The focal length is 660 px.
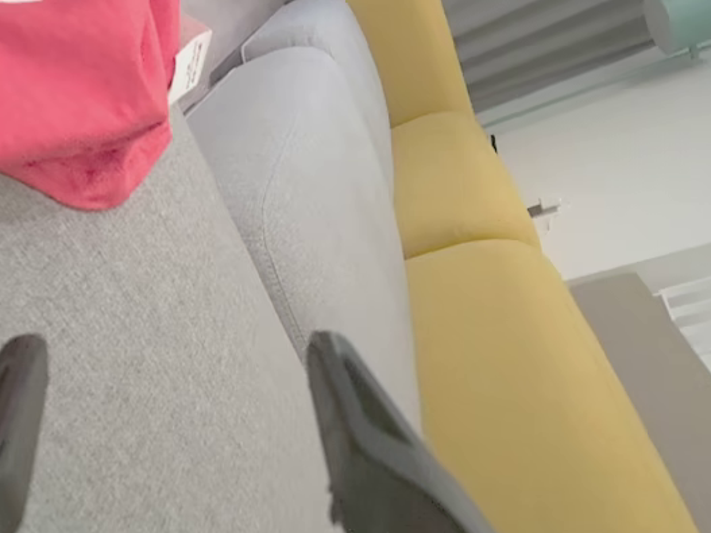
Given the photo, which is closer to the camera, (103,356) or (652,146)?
(103,356)

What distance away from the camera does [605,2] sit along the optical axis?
3622 millimetres

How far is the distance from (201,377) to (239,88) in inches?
41.49

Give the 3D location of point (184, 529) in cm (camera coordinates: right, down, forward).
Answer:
(-5.8, 9.3, 22.1)

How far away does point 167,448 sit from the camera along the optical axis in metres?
0.226

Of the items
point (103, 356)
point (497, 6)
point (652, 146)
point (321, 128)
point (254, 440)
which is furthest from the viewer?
point (497, 6)

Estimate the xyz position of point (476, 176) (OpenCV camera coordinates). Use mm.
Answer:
(341, -265, 2135)

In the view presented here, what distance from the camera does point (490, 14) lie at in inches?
142.58

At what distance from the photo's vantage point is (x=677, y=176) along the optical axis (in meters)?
2.443

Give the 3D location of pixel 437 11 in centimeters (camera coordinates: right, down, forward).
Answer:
(30.5, -100.9, 283.7)

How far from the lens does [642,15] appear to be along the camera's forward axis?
3664mm

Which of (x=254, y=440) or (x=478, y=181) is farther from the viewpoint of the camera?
(x=478, y=181)

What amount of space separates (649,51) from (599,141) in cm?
107.5

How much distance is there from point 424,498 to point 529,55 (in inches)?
153.34

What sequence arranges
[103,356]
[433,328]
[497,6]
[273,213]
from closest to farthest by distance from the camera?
1. [103,356]
2. [273,213]
3. [433,328]
4. [497,6]

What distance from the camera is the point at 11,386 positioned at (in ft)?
0.270

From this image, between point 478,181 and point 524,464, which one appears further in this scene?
point 478,181

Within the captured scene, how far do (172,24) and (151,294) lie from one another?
0.108 m

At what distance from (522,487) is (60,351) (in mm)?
949

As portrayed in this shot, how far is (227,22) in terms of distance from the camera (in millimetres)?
2161

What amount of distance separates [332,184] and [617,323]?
47.74 inches

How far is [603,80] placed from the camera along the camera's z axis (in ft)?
11.661

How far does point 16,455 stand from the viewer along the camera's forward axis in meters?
0.075
